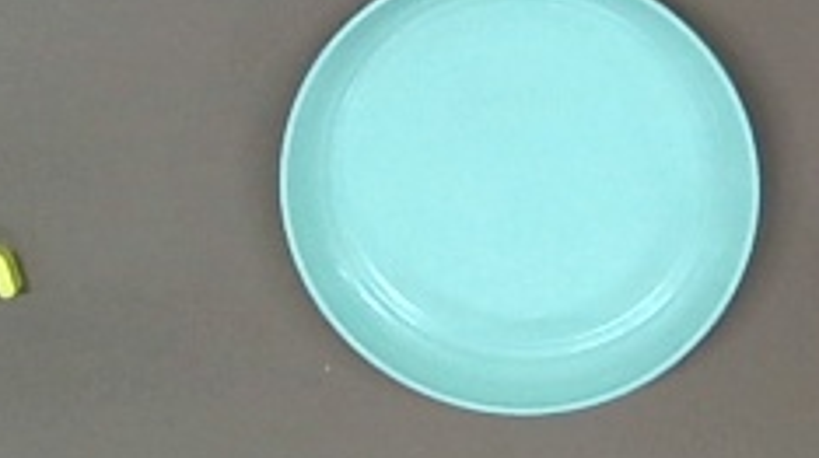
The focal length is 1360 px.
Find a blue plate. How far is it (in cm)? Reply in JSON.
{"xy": [516, 162], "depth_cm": 57.9}
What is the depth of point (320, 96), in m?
0.563
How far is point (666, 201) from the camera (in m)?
0.579
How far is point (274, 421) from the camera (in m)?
0.615
